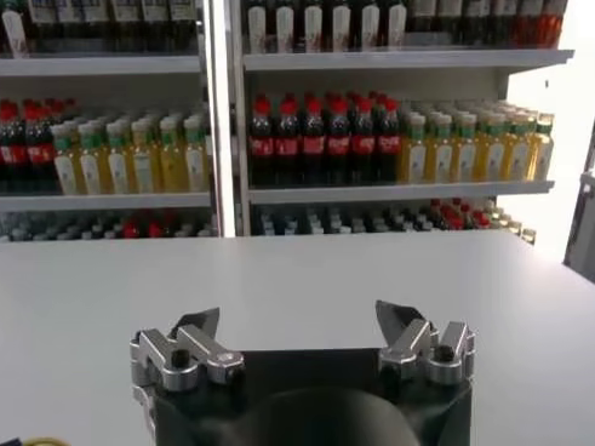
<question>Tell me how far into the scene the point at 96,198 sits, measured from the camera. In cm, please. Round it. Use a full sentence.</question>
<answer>The range from the camera to the point at 96,198 is 111 cm.</answer>
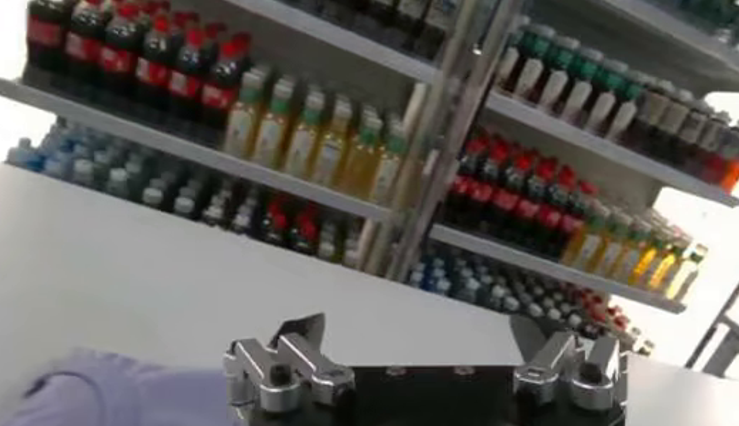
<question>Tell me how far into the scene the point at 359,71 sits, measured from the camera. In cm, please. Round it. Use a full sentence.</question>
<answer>The range from the camera to the point at 359,71 is 143 cm.</answer>
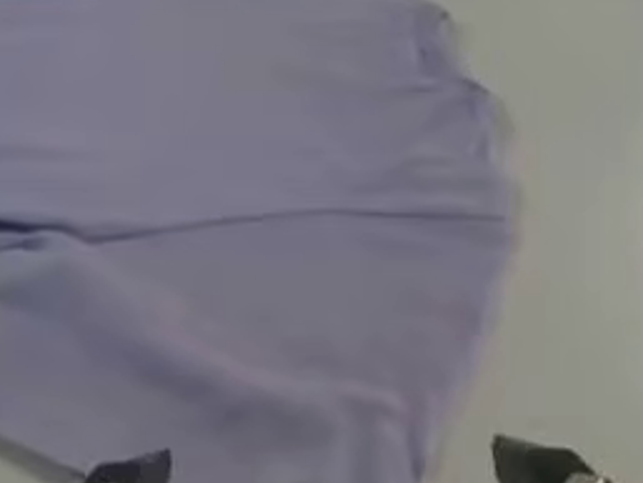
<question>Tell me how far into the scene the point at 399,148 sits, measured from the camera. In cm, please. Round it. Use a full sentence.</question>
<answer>The range from the camera to the point at 399,148 is 41 cm.</answer>
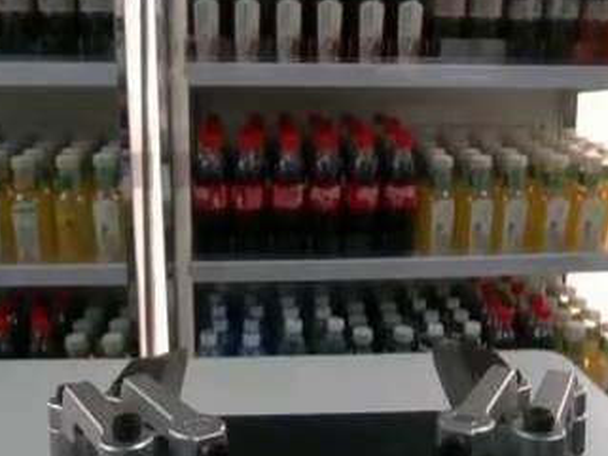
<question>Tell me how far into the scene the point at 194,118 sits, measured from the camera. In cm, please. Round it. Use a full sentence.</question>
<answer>The range from the camera to the point at 194,118 is 137 cm.</answer>
